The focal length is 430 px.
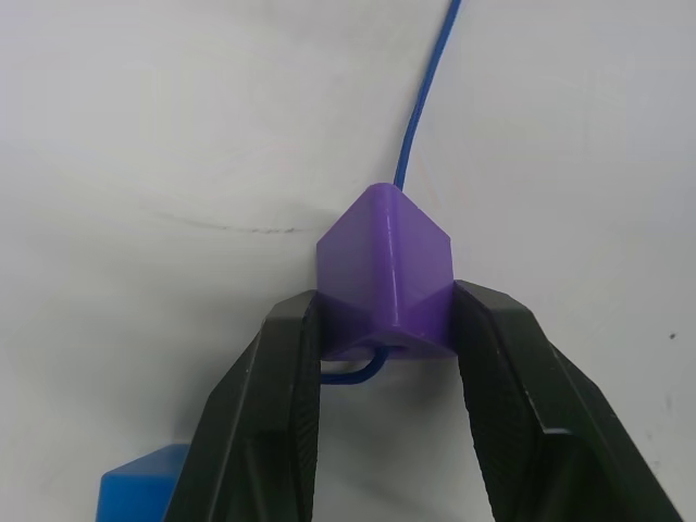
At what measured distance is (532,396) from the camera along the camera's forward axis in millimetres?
61

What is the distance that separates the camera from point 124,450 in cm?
9.9

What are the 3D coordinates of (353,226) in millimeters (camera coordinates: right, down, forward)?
(1, -7, 91)

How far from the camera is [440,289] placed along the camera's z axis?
0.092 meters

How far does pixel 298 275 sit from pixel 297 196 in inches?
0.85

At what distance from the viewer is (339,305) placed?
90 mm

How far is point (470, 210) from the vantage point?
0.111 meters

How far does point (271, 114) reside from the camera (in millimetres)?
122

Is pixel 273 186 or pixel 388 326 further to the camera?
pixel 273 186

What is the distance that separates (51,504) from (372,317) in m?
0.087

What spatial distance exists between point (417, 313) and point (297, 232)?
0.045 m

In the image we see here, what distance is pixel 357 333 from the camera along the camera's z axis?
0.082 m

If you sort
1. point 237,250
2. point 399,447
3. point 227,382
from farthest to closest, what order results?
1. point 237,250
2. point 399,447
3. point 227,382

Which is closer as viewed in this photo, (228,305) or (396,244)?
(396,244)

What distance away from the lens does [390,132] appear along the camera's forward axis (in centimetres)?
11.8

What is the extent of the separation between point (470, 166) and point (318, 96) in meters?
0.047

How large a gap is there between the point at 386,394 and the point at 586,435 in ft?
0.142

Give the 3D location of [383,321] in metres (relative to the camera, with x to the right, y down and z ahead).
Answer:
(0.006, 0.011, 0.075)

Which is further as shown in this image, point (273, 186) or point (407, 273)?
point (273, 186)

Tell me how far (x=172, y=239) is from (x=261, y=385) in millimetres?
64

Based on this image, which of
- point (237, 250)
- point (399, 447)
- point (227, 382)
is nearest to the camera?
point (227, 382)

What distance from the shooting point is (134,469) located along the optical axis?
8.3 centimetres

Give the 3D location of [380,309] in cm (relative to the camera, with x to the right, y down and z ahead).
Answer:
(0.6, 0.9, 7.6)
